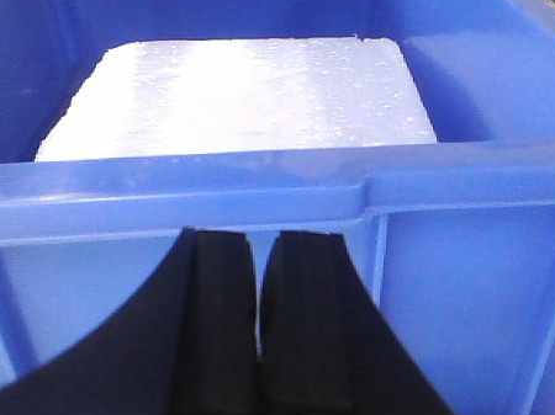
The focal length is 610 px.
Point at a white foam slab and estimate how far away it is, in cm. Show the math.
Location: (246, 97)
Edge pixels: (69, 103), (416, 86)
Size in pixels = sqrt((416 - 69)^2 + (103 - 86)^2) = 347 px
Real size: about 24.3 cm
Distance = focal length * real size / size in pixels = 610 * 24.3 / 347 = 42.7 cm
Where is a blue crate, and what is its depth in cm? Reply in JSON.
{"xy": [172, 196], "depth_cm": 17.2}
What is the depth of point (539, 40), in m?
0.28
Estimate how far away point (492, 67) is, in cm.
33.1
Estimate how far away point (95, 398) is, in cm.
6.6
